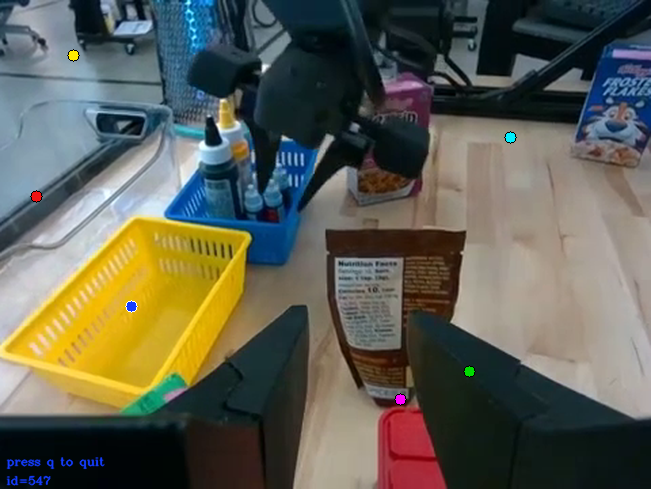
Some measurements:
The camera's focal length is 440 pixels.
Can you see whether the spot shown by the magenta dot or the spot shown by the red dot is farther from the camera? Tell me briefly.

the spot shown by the red dot

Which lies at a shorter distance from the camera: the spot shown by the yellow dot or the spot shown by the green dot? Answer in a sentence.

It looks like the spot shown by the green dot is nearer.

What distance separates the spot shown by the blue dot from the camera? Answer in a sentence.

The spot shown by the blue dot sits about 14.2 inches away.

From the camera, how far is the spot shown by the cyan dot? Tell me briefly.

Estimated at 23.2 inches.

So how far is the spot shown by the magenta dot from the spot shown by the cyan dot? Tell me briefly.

Best guess: 17.1 inches.

